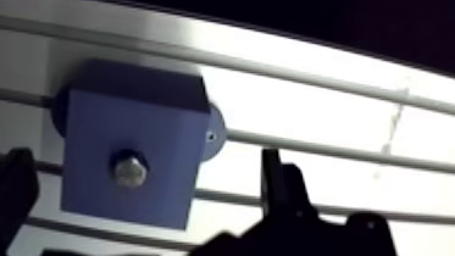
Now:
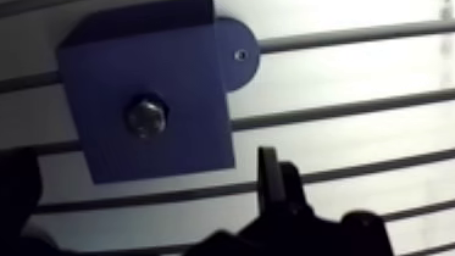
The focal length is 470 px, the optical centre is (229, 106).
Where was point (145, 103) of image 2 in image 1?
[133, 159]
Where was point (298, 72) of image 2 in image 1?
[249, 163]
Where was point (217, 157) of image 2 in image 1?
[174, 219]
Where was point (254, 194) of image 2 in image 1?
[178, 253]
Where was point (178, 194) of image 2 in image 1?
[112, 234]
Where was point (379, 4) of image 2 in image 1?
[334, 127]
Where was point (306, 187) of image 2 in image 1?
out of view
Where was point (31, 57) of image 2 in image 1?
[25, 76]
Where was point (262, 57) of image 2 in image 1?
[227, 143]
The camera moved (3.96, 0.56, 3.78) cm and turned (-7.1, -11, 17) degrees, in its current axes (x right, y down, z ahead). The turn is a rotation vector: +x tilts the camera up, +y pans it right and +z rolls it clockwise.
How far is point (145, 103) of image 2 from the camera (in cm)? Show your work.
In image 1: (133, 159)
Lens distortion: small
Without the rotation = (133, 159) rotated by (7.1, 11, -17) degrees = (234, 113)
Parallax in x = 234 - 145 = 89 px
Pixels from centre = 234 - 229 = 5 px
Depth = (focal length * move right - pixels from centre * move ahead) / parallax = (470 * 3.96 - 5 * 3.78) / 89 = (1861.2 - 18.9) / 89 = 1842.3 / 89 = 20.7 cm
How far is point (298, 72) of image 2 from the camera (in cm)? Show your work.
In image 1: (249, 163)
Lens distortion: small
Without the rotation = (249, 163) rotated by (7.1, 11, -17) degrees = (347, 84)
Parallax in x = 347 - 298 = 49 px
Pixels from centre = 347 - 229 = 118 px
Depth = (focal length * move right - pixels from centre * move ahead) / parallax = (470 * 3.96 - 118 * 3.78) / 49 = (1861.2 - 446.04) / 49 = 1415.16 / 49 = 28.9 cm
